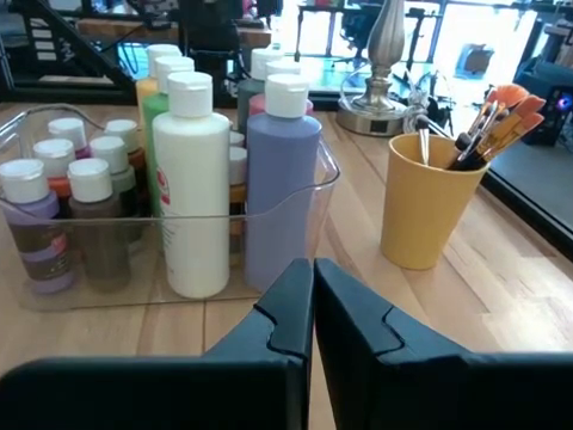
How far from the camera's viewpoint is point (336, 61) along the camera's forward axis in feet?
14.07

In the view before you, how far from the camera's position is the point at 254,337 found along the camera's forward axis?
6.3cm

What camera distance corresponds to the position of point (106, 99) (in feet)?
2.25

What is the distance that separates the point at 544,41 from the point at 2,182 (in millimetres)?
4397

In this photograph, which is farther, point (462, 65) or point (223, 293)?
point (462, 65)

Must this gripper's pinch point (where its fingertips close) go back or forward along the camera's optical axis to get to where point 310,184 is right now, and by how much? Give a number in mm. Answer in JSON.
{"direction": "forward", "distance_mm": 154}

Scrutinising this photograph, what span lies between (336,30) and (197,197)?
467.6cm

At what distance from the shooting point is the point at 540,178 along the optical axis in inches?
104.01

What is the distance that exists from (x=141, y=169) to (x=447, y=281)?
0.29 meters

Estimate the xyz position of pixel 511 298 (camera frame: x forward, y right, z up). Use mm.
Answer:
(333, 194, -72)

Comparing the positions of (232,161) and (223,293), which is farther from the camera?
(223,293)

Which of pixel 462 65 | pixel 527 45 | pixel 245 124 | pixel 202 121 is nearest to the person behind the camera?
pixel 202 121

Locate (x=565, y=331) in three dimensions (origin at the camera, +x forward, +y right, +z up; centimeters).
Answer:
(30.6, 22.1, -9.2)

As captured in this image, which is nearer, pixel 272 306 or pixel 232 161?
pixel 272 306

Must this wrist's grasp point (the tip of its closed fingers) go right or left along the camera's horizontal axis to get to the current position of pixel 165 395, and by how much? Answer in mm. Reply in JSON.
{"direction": "left", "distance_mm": 20}

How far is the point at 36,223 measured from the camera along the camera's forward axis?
23.5 centimetres

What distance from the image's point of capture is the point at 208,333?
0.28 metres

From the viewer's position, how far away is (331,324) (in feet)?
0.28

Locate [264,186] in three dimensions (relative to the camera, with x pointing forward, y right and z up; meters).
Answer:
(0.259, -0.015, 0.019)

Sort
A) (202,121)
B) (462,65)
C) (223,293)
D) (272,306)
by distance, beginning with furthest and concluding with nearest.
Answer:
1. (462,65)
2. (223,293)
3. (202,121)
4. (272,306)

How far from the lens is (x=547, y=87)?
3.06 m

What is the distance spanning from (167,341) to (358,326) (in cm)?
23.4

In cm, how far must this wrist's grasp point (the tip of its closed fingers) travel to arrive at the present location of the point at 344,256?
26.4

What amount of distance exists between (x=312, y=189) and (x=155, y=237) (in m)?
0.11

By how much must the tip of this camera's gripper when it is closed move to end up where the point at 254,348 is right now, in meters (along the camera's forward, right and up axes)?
(-0.050, -0.015, -0.003)

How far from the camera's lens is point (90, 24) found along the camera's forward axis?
1.63 meters

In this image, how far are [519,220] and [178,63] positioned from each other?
40.6cm
